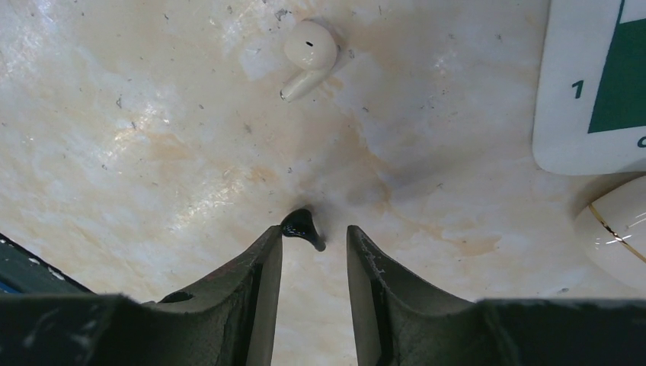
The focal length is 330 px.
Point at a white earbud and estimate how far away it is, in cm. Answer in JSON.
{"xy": [308, 53], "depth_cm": 11.0}
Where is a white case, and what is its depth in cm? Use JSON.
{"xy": [616, 228], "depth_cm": 12.2}
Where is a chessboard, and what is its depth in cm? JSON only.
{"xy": [567, 122], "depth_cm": 12.0}
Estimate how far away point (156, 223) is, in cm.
19.8
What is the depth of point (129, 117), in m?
0.154
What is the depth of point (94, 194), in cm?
19.1
